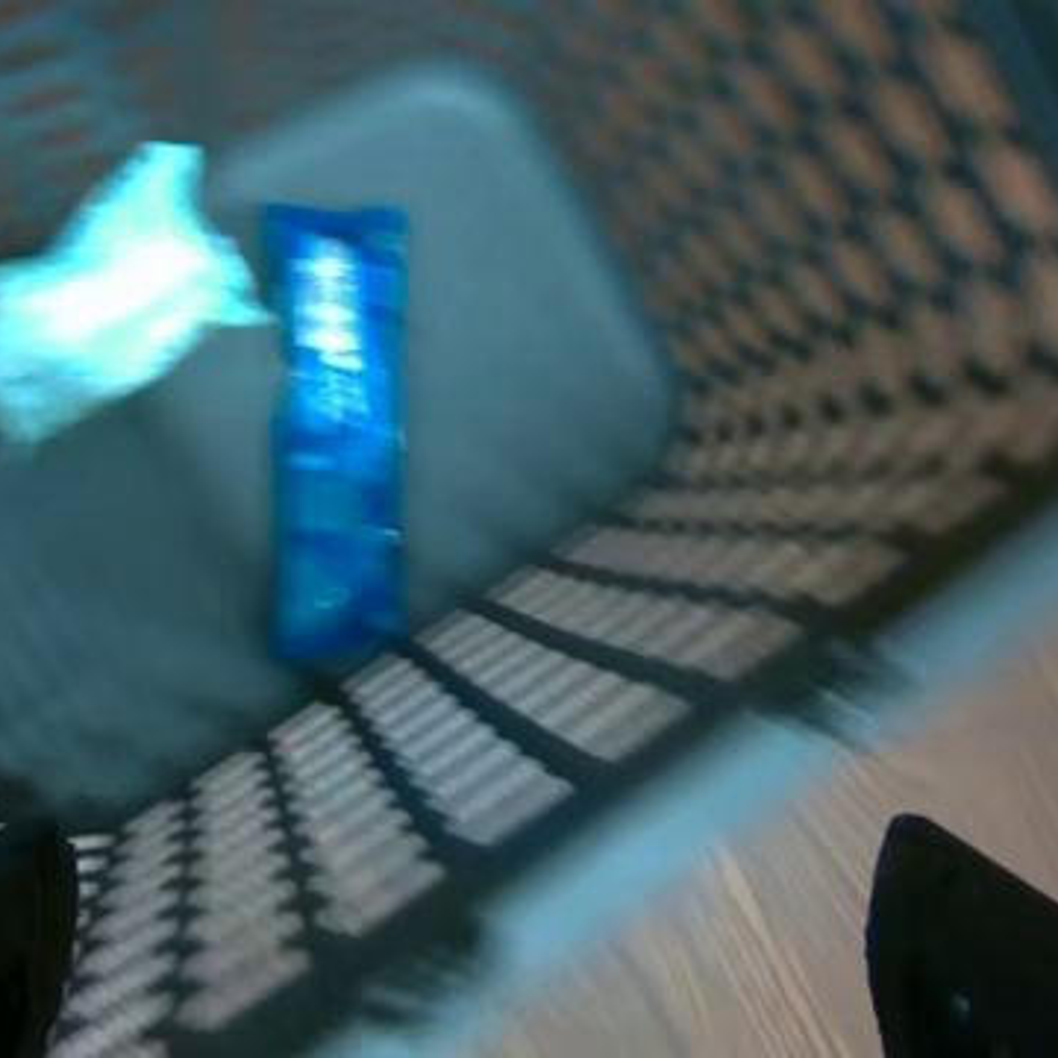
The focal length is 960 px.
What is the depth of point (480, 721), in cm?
29.1
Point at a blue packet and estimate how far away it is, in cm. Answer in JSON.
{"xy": [333, 251], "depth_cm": 41.0}
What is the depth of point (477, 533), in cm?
44.4
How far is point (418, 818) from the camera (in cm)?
24.9
